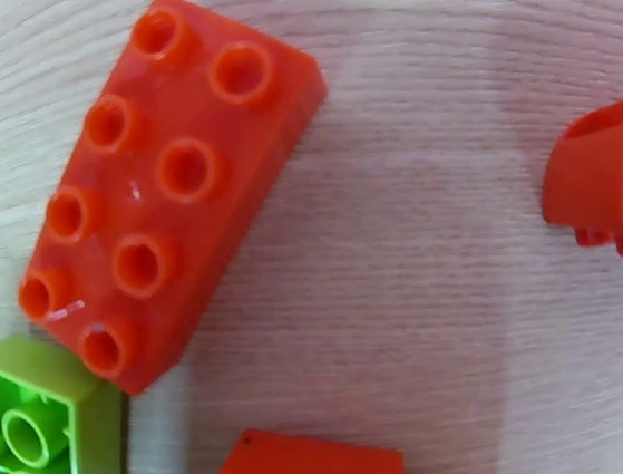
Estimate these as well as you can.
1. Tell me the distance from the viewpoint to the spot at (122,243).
0.067 meters
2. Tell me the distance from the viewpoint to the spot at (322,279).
0.087 meters
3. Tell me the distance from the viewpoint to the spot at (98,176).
0.071 meters
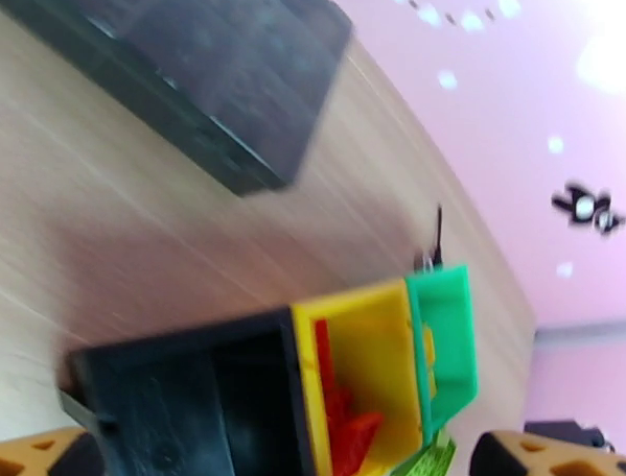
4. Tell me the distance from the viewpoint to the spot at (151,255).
0.267 meters
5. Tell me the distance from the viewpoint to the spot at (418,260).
0.504 meters
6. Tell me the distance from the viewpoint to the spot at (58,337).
0.213 meters
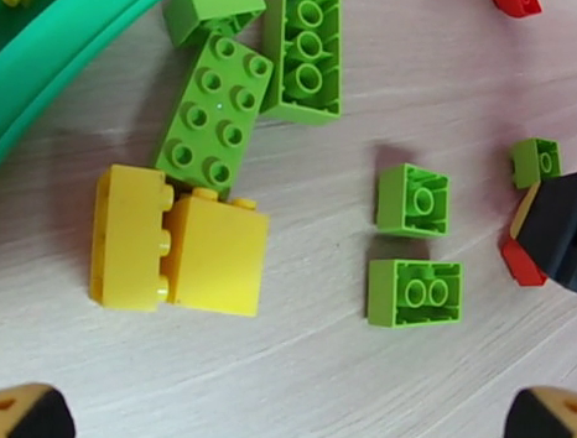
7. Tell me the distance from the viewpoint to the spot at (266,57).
0.224 meters
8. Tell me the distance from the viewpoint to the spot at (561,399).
0.085 meters
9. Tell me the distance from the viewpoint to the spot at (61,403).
0.089 meters
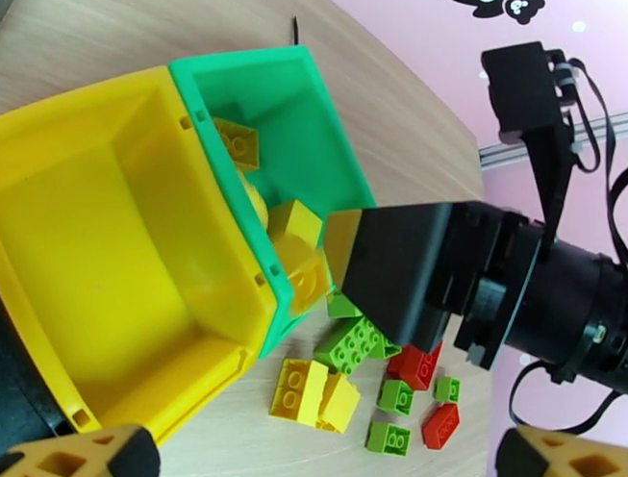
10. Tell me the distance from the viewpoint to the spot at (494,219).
0.140 meters
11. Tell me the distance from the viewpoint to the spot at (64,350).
0.187 meters
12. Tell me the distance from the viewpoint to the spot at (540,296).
0.148 meters
